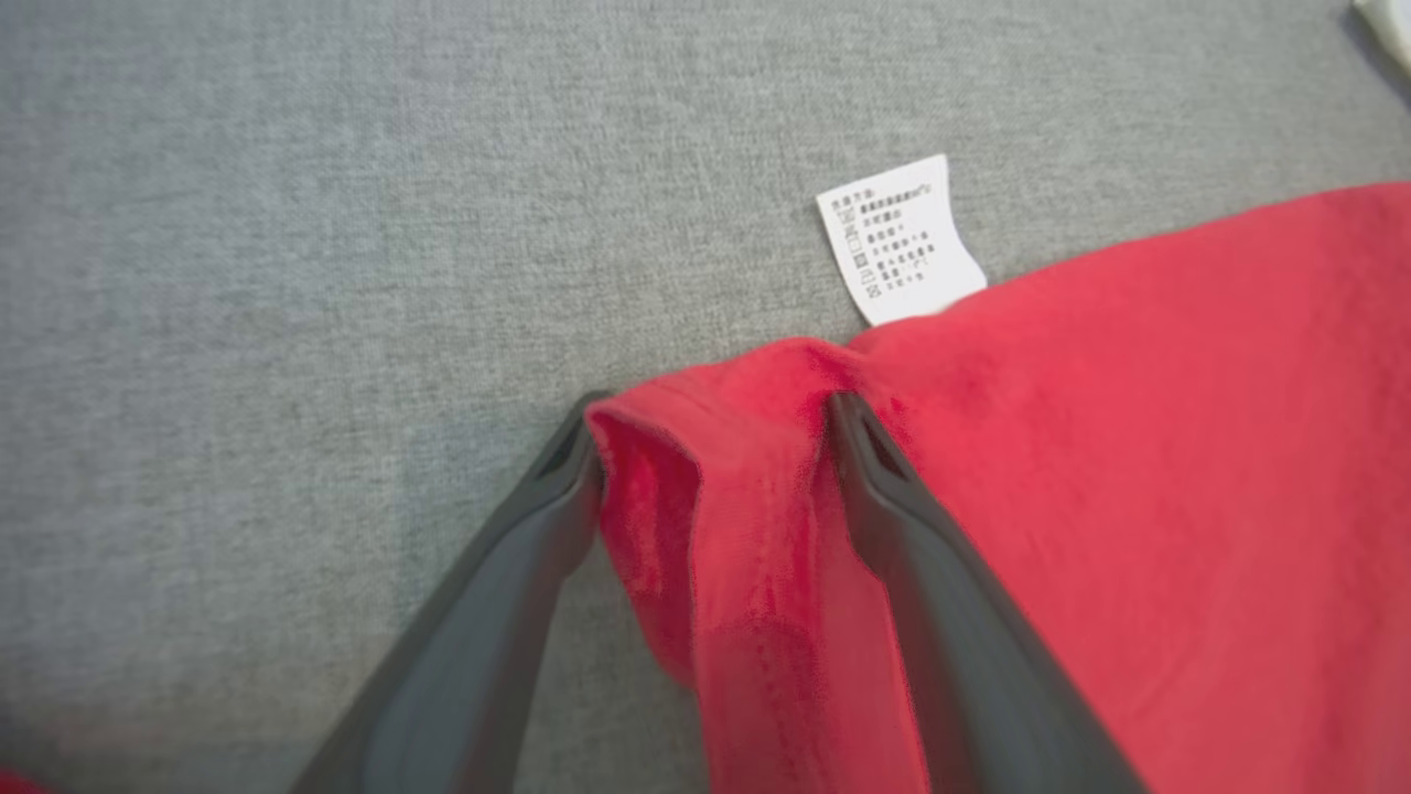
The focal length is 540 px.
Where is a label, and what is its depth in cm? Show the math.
Position in the image: (898, 236)
Edges: (878, 174), (926, 314)
Apparent span = sqrt((926 - 878)^2 + (314 - 174)^2) = 148 px
Actual span ≈ 3.0 cm
Depth = focal length * actual span / apparent span = 540 * 3.0 / 148 = 10.9 cm
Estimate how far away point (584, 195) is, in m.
0.099
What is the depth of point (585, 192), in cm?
9.9
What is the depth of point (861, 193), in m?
0.109
